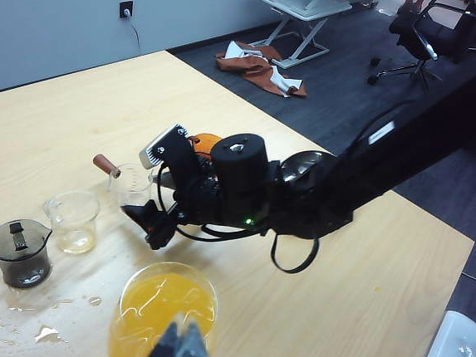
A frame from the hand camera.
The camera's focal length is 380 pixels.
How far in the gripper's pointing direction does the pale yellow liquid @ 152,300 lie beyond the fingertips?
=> About 0.130 m.
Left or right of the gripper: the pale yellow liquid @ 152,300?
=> Pretty sure it's left.
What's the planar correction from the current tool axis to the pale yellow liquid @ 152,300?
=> The gripper should go 0.038 m left and 0.121 m down.
